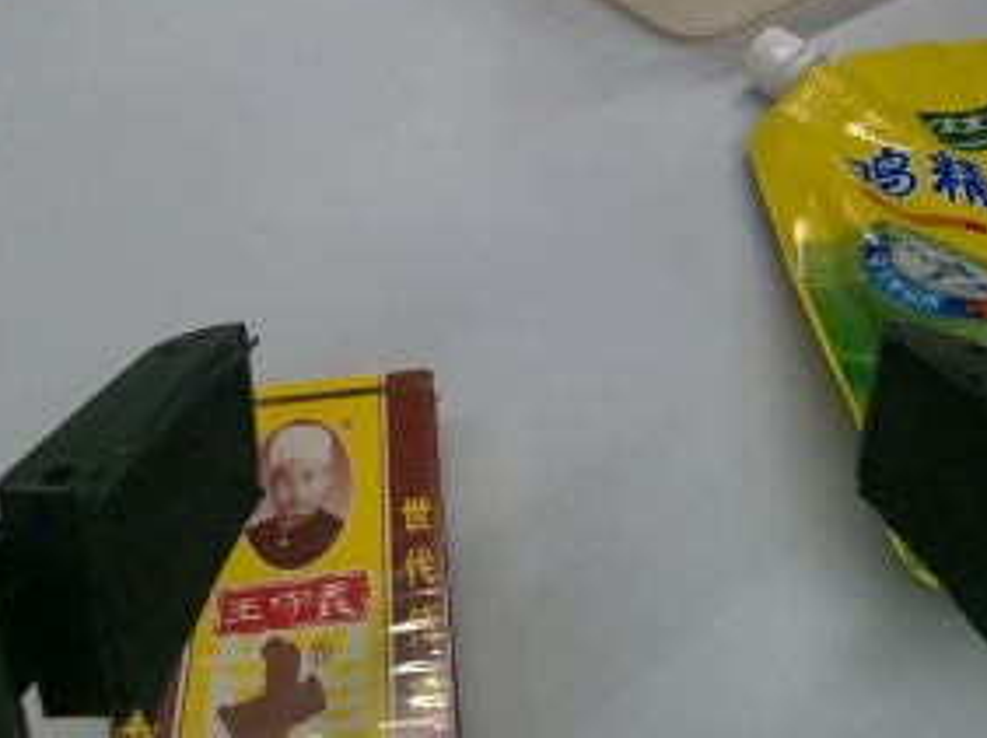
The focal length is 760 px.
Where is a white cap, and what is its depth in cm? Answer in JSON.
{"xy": [782, 54], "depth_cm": 25.0}
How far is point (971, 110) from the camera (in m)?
0.243
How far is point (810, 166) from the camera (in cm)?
22.4
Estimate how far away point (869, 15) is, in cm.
30.1
